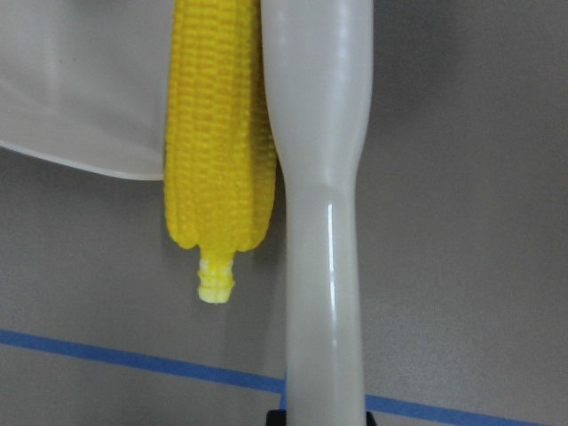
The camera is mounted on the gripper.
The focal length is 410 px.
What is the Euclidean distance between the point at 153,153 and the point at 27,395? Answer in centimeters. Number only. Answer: 18.4
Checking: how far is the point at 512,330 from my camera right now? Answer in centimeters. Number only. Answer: 22.1
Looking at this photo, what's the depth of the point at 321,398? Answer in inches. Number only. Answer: 5.0
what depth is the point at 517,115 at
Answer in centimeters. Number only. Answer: 19.5
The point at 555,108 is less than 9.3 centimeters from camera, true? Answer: no
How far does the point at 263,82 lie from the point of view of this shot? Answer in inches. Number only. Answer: 6.6
